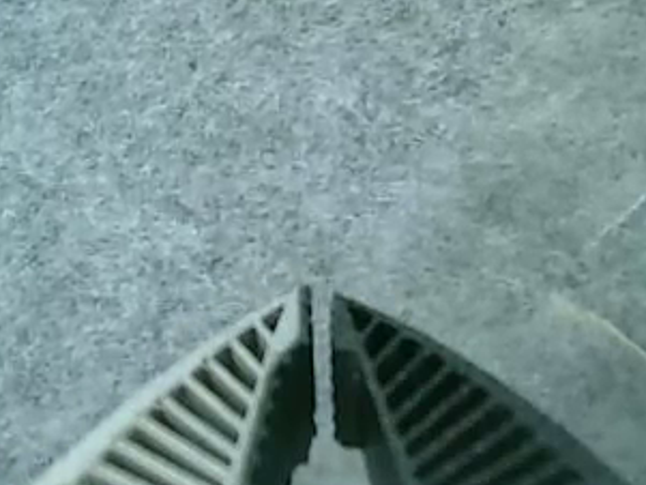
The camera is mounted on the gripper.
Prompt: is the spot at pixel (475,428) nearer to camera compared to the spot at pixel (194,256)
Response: Yes

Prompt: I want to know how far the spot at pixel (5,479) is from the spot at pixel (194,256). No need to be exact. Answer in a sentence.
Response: distance from the spot at pixel (5,479) to the spot at pixel (194,256) is roughly 2 in

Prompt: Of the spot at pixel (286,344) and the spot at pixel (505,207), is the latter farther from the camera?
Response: Yes

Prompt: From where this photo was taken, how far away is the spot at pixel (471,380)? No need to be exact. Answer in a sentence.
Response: From where the picture was taken, the spot at pixel (471,380) is about 4 in away.

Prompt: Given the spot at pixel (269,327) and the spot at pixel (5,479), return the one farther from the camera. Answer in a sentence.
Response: Comparing how far the spot at pixel (269,327) and the spot at pixel (5,479) are from the camera, the farther is the spot at pixel (5,479).

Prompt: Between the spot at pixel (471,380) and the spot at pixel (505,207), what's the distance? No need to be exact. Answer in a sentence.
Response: The direct distance between the spot at pixel (471,380) and the spot at pixel (505,207) works out to 3 in.

